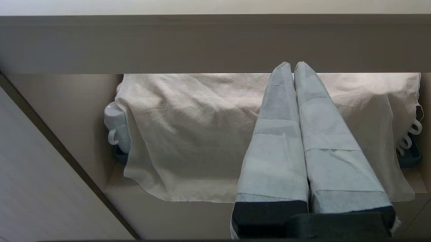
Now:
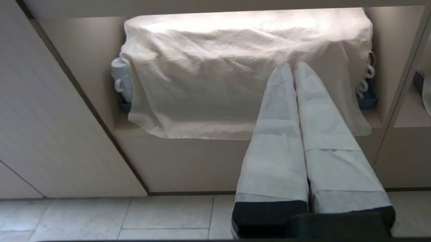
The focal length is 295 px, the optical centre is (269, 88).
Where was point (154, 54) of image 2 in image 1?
[157, 99]
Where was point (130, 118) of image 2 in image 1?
[126, 174]
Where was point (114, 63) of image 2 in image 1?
[107, 110]
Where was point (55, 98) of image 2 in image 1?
[32, 159]
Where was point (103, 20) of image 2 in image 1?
hidden
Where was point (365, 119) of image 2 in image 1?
[406, 182]
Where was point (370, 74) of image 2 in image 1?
[416, 130]
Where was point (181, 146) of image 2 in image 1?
[186, 207]
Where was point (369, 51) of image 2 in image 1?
[417, 104]
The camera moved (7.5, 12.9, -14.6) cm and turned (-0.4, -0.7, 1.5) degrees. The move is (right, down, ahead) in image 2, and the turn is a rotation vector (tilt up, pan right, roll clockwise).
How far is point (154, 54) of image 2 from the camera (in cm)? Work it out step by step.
Match in image 1: (157, 99)
Lens distortion: small
Without the rotation = (157, 99) rotated by (0.4, 0.7, -1.5) degrees = (161, 100)
Disparity in y = 100 - 54 = 46 px
Pixels from centre = 100 - 88 = 12 px
Depth = (focal length * move down - pixels from centre * move ahead) / disparity = (295 * 12.9 - 12 * (-14.6)) / 46 = (3805.5 - (-175.2)) / 46 = 3980.7 / 46 = 86.5 cm
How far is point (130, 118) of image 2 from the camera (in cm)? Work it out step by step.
Match in image 1: (126, 174)
Lens distortion: small
Without the rotation = (126, 174) rotated by (0.4, 0.7, -1.5) degrees = (133, 175)
Disparity in y = 175 - 118 = 57 px
Pixels from centre = 175 - 88 = 87 px
Depth = (focal length * move down - pixels from centre * move ahead) / disparity = (295 * 12.9 - 87 * (-14.6)) / 57 = (3805.5 - (-1270.2)) / 57 = 5075.7 / 57 = 89.0 cm
